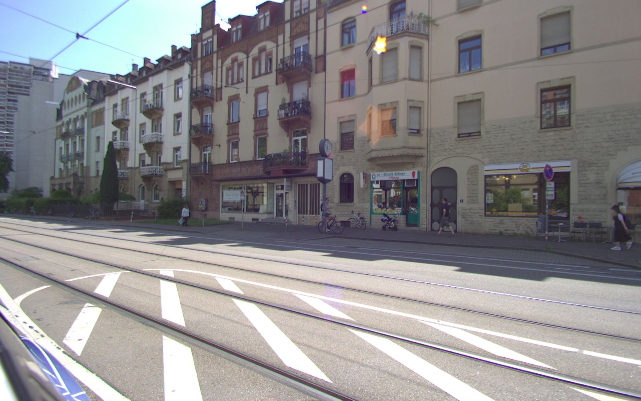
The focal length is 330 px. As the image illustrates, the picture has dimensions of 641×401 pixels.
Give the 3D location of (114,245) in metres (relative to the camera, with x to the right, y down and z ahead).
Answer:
(-7.56, 1.67, 12.50)

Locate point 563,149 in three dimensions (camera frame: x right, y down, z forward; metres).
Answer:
(11.52, -2.25, 15.48)

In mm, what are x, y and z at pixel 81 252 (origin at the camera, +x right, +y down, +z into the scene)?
(-7307, 1607, 10404)

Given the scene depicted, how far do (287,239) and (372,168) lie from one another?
7.37m

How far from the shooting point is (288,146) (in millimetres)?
25595

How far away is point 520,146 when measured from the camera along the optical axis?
16498 millimetres

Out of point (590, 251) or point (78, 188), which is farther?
point (78, 188)

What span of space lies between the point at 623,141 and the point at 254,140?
2288 cm

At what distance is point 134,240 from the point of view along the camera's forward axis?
1440 cm

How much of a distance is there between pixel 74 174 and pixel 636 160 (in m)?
60.7

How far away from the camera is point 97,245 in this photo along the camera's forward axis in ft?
40.0

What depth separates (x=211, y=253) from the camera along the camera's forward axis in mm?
10389

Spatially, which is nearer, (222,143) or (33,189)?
(222,143)

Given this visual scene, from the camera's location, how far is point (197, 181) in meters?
32.2

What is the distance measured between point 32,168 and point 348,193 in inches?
2805

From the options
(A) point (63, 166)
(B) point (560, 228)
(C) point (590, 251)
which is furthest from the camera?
(A) point (63, 166)

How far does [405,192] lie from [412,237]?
4303 millimetres

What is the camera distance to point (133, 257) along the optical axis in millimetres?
9223

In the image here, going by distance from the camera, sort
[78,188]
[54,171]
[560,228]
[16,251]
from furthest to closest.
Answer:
[54,171]
[78,188]
[560,228]
[16,251]

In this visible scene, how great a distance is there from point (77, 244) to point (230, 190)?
23.5m

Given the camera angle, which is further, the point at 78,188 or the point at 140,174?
the point at 78,188

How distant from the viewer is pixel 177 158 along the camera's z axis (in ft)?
118

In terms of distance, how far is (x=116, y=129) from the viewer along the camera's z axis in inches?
1648
